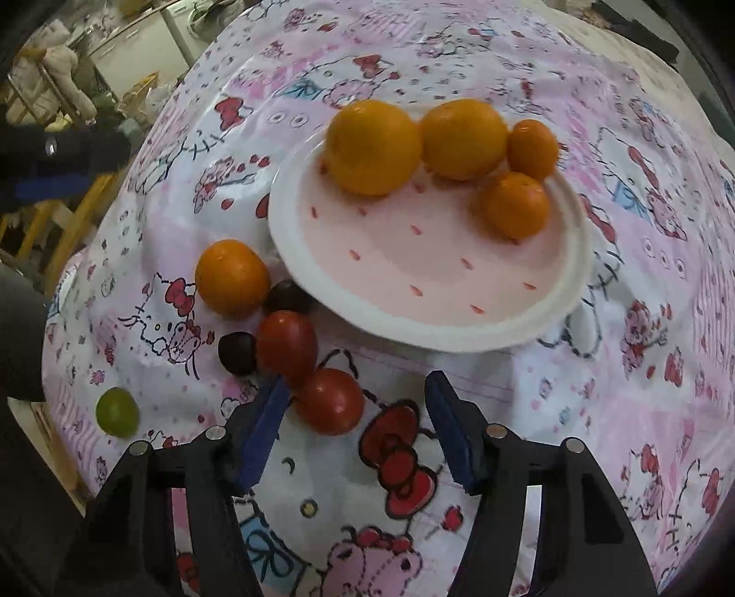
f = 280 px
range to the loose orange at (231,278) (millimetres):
128
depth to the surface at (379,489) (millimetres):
114
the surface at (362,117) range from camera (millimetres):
137
